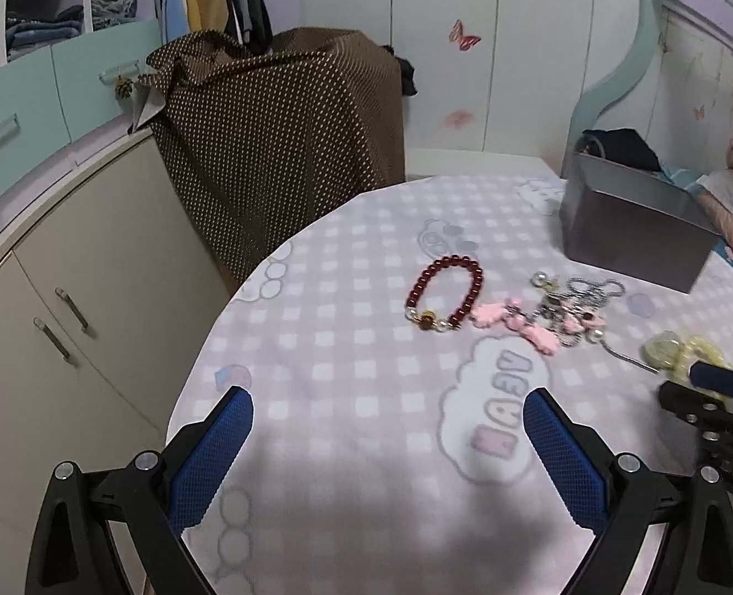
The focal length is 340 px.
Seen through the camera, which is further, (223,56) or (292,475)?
(223,56)

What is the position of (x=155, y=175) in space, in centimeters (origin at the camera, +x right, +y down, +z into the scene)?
(-49.1, -27.5, 63.1)

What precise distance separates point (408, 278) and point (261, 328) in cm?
10.9

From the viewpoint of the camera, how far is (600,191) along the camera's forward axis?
200 mm

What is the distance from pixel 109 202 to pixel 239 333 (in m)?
0.56

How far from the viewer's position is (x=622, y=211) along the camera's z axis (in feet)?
0.65

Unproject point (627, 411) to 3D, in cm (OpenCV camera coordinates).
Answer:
(15.2, 6.8, 14.6)

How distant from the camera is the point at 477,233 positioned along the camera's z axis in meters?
0.28

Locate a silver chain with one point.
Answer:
(581, 304)

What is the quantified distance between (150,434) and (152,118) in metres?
0.72

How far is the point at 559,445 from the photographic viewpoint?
0.257ft

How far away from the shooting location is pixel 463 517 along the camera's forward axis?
12.5 cm

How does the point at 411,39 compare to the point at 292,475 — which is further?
the point at 411,39

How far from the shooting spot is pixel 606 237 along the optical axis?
0.22m

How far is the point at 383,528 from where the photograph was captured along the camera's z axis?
125 millimetres

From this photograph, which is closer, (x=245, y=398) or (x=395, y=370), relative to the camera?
(x=245, y=398)

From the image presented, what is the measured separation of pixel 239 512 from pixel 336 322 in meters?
0.13

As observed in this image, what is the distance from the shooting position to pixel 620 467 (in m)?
0.06

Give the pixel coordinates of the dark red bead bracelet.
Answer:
(446,293)
